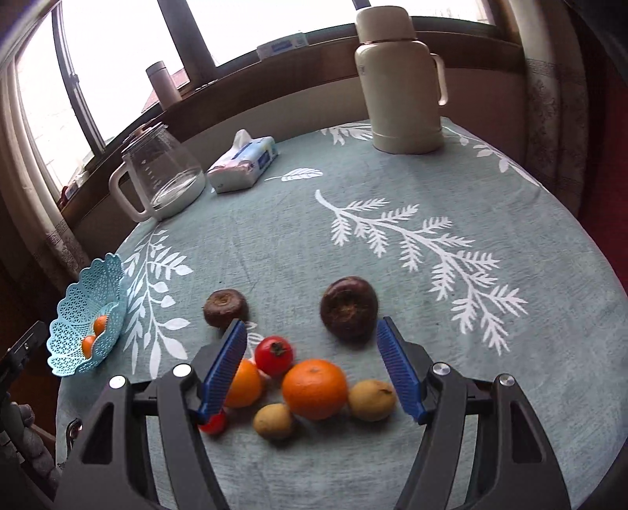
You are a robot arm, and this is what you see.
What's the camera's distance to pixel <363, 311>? 6.2 in
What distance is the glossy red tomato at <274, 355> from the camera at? 5.9 in
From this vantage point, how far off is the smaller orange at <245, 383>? 5.5 in
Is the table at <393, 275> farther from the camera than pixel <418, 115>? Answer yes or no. no
